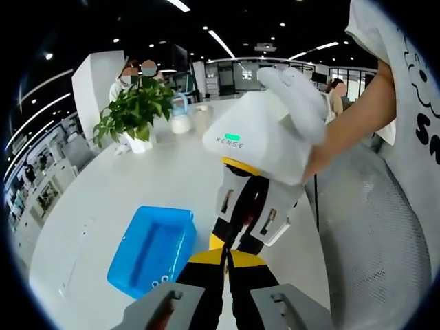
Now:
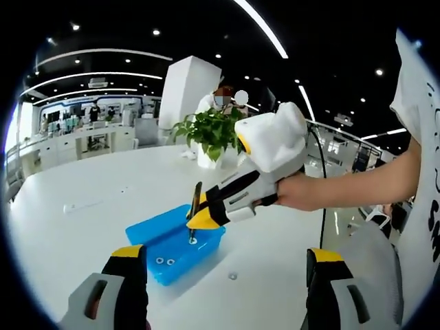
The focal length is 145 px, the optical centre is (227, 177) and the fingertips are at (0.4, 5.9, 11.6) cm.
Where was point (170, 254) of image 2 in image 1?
[161, 271]
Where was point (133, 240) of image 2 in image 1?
[119, 284]
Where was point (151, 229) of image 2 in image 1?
[127, 260]
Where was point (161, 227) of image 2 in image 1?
[133, 248]
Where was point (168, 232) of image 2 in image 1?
[142, 250]
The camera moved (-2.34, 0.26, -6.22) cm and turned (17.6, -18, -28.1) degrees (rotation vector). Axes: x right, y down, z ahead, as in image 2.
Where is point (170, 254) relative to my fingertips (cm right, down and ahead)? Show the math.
Match in image 1: (161, 271)
Lens distortion: too large to triangulate
Estimated depth ≈ 24.6 cm
Right of the camera ≈ -11.5 cm
Down from the camera ≈ 15.6 cm
From the fingertips = (right, down, depth) − fingertips = (-11.5, 15.6, 24.6) − (0.4, 5.9, 11.6) = (-11.9, 9.7, 13.0) cm
Between the fingers? no
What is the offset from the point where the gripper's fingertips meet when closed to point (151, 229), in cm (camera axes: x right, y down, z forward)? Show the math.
Match in image 1: (127, 260)
Lens distortion: too large to triangulate
Estimated depth ≈ 26.0 cm
Right of the camera ≈ -16.0 cm
Down from the camera ≈ 11.1 cm
From the fingertips = (right, down, depth) − fingertips = (-16.0, 11.1, 26.0) − (0.4, 5.9, 11.6) = (-16.4, 5.2, 14.4) cm
Between the fingers? no
